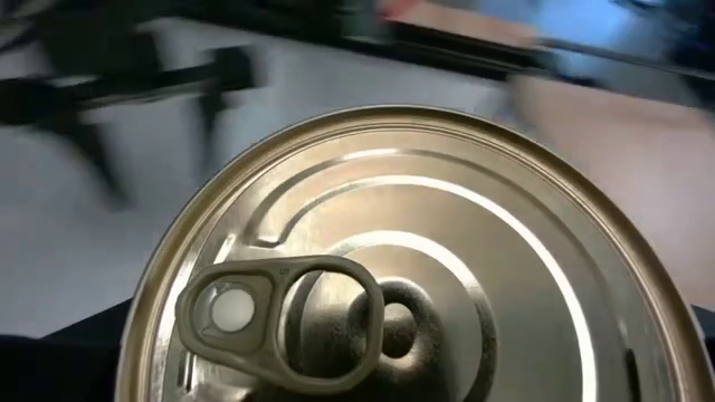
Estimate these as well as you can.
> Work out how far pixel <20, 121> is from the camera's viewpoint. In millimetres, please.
236 mm
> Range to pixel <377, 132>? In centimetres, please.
10.7 cm
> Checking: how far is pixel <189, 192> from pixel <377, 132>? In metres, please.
0.290 m
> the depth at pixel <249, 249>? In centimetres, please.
9.5 cm
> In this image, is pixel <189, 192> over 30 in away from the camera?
no
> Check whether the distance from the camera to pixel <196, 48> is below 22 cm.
no
